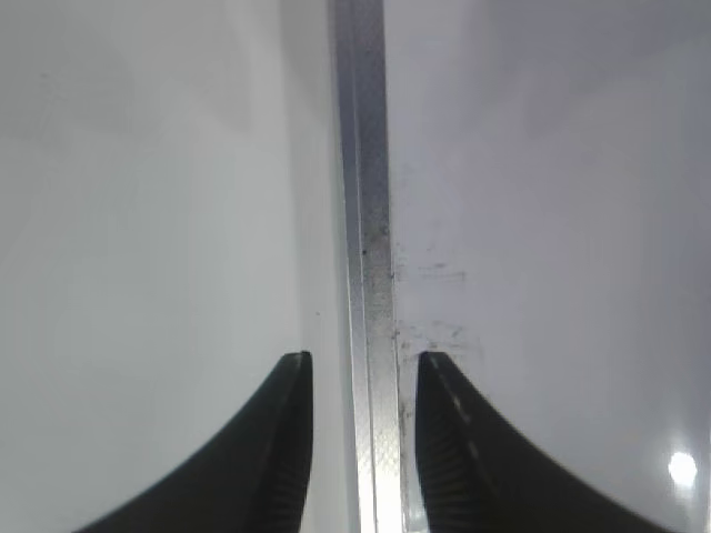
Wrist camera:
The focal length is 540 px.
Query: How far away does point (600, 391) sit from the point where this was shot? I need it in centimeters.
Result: Its depth is about 22.3 centimeters.
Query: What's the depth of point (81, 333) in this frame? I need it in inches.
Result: Roughly 7.7 inches.
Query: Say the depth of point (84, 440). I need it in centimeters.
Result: Approximately 20.1 centimeters.
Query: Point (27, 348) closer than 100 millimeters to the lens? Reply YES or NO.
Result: NO
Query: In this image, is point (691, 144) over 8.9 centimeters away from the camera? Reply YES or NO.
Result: YES
